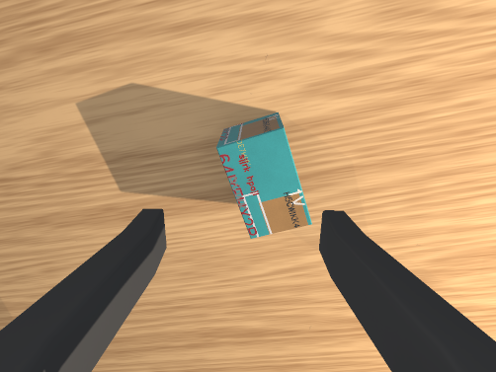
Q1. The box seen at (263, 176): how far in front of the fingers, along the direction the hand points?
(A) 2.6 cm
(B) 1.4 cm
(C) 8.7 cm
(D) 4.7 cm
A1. C

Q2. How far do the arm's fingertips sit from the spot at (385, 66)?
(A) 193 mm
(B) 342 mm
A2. A

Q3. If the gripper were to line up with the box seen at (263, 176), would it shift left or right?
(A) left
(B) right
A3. B

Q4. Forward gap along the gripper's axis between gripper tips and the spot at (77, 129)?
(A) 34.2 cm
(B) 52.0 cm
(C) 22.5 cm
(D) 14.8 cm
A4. D

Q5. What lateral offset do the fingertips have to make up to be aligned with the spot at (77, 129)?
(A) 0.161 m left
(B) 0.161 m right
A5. A

